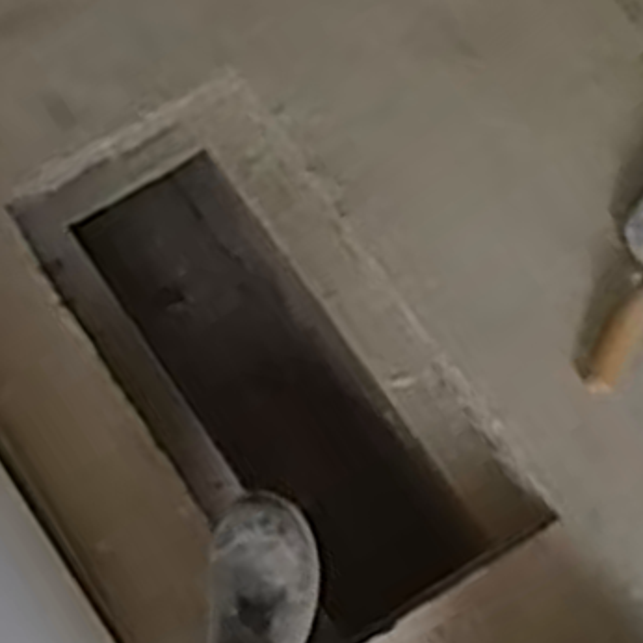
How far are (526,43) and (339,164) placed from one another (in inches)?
10.12

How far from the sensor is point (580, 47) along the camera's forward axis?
66.16 inches

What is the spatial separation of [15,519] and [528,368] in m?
0.573

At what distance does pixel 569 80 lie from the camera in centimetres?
165.3

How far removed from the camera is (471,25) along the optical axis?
1688 millimetres

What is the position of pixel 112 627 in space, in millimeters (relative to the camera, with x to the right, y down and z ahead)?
(-212, 310, 1427)

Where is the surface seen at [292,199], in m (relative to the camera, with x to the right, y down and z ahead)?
(-0.034, -0.141, 1.672)

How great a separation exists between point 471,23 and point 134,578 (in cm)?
74.6

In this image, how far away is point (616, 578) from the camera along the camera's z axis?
146.2cm

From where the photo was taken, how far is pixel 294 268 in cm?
168.6

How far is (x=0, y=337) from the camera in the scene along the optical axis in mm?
1521

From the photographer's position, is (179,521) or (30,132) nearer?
(179,521)

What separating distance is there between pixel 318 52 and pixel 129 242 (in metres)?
0.408

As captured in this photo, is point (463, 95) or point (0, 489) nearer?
point (0, 489)

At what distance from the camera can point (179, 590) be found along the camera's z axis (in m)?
1.443

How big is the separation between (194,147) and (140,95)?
0.291ft

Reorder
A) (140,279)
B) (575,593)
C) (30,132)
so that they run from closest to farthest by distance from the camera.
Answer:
(575,593) < (30,132) < (140,279)

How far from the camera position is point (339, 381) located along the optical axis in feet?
5.769

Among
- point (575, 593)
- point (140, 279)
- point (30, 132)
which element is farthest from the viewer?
point (140, 279)

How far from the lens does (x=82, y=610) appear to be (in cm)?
143.2

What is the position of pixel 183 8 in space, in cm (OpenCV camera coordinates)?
(-16.4, -36.8, 170.4)
